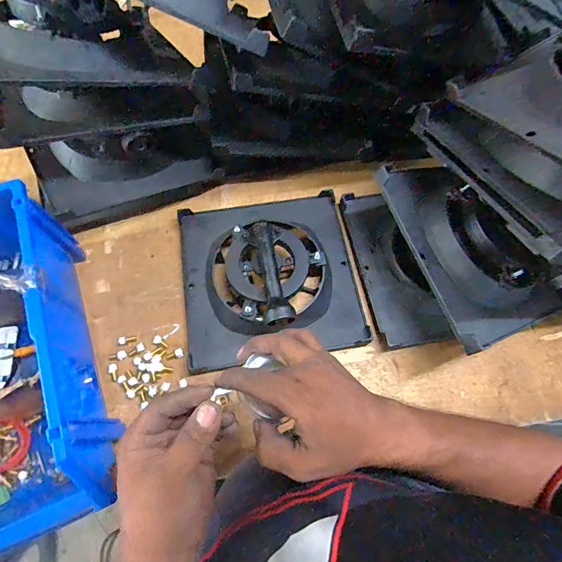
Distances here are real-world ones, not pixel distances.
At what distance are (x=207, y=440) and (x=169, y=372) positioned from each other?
0.351m

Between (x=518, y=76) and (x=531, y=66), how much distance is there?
0.70 inches

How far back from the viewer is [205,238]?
2.112 ft

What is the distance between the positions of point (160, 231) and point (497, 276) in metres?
0.577

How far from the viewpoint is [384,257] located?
632mm

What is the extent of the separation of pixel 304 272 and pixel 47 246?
399 mm

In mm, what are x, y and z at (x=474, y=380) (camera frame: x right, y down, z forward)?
(317, 162, 577)

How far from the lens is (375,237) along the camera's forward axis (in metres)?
0.649

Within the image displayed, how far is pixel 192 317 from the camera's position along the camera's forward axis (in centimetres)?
60.3

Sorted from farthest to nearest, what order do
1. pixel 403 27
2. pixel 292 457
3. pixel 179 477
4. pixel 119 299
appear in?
pixel 119 299
pixel 403 27
pixel 292 457
pixel 179 477

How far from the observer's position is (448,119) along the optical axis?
475 millimetres

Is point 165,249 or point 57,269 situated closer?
point 57,269

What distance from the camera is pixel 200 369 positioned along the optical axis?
1.846 feet

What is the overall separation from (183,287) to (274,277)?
201 mm

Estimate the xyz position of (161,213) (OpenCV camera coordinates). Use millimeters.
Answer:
(-233, -132, 687)

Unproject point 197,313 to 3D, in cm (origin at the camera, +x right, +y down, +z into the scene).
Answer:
(-14.3, 5.6, 60.5)

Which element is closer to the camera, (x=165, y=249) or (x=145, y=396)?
(x=145, y=396)

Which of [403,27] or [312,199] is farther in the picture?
[312,199]

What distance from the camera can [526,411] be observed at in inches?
22.15

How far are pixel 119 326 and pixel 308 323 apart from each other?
12.70 inches

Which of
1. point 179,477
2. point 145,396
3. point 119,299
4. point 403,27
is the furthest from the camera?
point 119,299

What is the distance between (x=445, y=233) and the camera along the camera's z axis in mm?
523

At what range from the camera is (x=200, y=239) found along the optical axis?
2.108 feet
